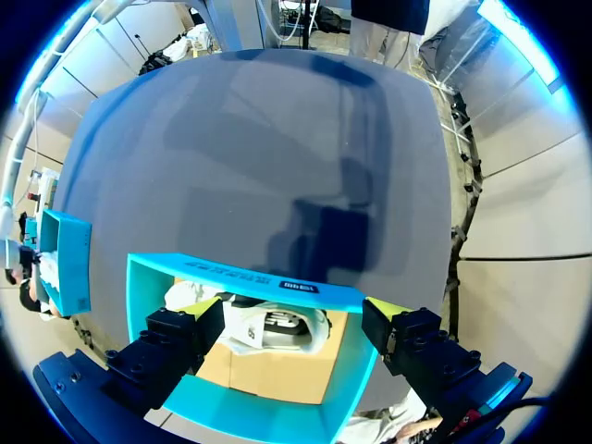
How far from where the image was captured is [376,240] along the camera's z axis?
35.4 cm

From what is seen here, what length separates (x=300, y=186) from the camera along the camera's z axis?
367 mm

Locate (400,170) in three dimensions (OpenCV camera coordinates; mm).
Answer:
(230, -122, 371)

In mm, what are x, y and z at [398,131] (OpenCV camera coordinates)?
(249, -228, 383)

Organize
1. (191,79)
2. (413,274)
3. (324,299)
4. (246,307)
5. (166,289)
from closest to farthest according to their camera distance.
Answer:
(324,299)
(246,307)
(166,289)
(413,274)
(191,79)

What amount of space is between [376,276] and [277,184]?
10.24 inches

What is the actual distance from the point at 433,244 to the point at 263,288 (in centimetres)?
36.6

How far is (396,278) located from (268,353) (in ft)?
0.964

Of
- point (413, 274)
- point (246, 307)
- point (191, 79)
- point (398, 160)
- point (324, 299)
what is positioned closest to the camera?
point (324, 299)

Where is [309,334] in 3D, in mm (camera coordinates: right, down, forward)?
(24, 171, 276)

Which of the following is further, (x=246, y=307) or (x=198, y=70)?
(x=198, y=70)

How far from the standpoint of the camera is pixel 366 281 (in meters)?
0.345

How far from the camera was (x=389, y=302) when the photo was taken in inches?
13.33

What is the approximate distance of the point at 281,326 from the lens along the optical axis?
0.955ft

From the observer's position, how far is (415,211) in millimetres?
360

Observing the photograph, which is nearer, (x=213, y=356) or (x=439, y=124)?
(x=213, y=356)

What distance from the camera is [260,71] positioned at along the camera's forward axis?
41.0 cm

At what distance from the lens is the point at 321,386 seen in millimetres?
312

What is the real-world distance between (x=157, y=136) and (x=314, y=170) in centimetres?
43.2

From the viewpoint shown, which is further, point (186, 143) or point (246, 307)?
point (186, 143)

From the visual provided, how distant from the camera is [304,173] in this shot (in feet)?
1.216

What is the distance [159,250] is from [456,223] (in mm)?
1714

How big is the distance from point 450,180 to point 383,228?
24.8cm
